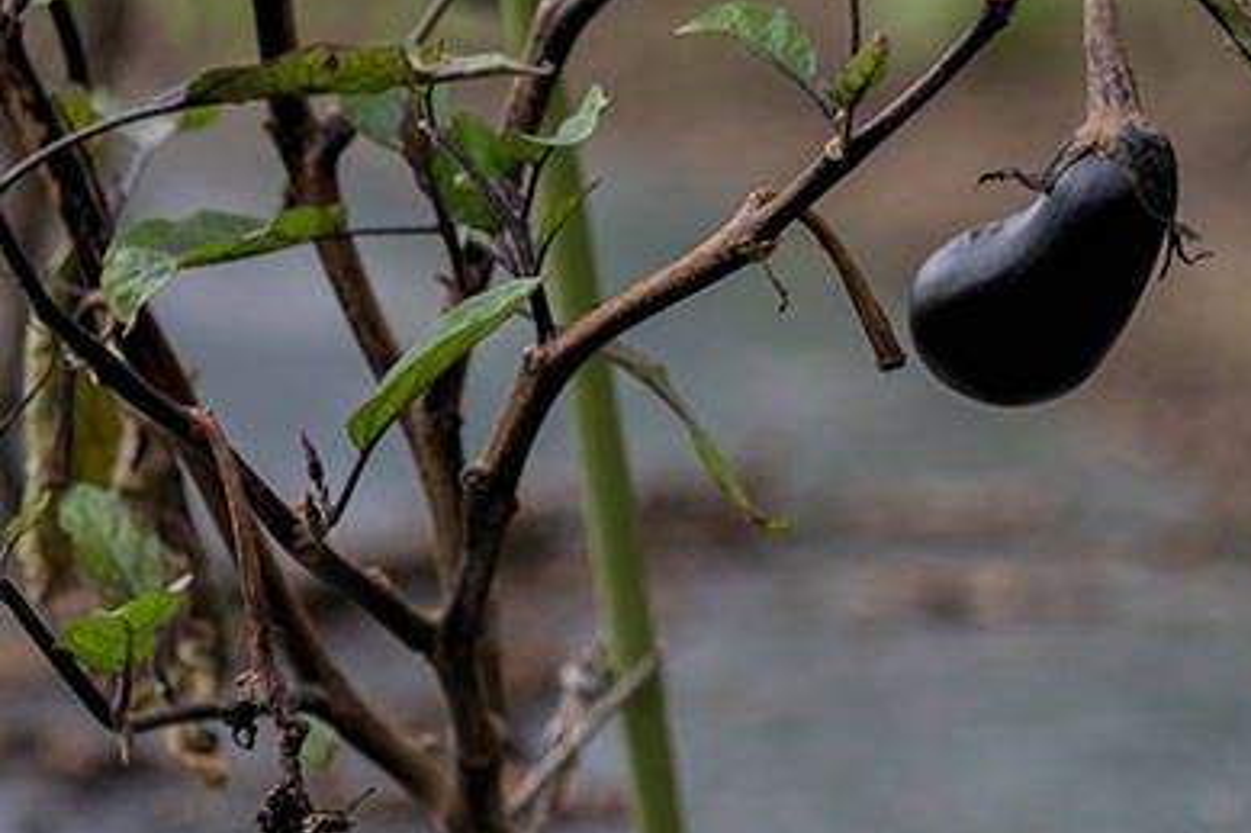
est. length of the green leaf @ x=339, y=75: 9 cm
